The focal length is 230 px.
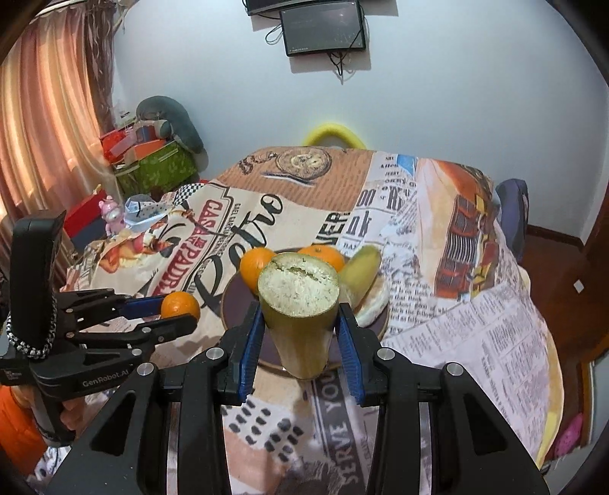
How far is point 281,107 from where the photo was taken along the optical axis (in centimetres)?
112.4

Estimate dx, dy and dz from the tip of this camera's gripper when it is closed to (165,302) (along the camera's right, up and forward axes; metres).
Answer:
(-0.117, -0.007, 0.050)

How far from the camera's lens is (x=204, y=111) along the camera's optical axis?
123.8cm

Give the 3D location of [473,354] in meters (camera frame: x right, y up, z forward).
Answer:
(0.191, -0.111, 0.184)

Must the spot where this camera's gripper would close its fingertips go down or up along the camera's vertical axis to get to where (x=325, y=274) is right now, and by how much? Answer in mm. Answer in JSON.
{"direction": "up", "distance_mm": 26}

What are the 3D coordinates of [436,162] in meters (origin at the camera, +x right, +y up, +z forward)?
(0.310, 0.200, 0.435)

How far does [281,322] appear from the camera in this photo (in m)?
0.100

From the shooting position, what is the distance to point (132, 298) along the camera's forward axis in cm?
17.3

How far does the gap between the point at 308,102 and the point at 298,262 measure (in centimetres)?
124.5

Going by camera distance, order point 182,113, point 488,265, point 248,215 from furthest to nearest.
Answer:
point 182,113 > point 248,215 > point 488,265

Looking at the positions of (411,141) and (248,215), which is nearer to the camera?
(248,215)

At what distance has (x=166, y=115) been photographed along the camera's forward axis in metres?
1.146

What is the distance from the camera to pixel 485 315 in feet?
0.694

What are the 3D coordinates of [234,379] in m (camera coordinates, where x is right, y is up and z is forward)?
(-0.021, -0.042, 0.068)

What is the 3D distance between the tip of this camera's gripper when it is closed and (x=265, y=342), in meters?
0.122

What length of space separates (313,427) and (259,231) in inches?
12.11

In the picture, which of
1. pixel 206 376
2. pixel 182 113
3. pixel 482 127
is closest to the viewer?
pixel 206 376

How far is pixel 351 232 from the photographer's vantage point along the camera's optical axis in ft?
1.188

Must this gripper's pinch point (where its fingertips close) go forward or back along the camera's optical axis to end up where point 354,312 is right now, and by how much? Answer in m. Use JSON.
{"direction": "forward", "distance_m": 0.102}

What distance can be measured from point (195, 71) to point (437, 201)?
5.051 ft

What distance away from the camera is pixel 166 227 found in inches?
15.27

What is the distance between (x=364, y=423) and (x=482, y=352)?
0.150 meters

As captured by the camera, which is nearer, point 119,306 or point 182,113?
point 119,306

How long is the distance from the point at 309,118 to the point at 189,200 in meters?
0.969

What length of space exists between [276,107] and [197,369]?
53.53 inches

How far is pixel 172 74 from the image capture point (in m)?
1.077

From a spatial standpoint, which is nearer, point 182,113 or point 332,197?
point 332,197
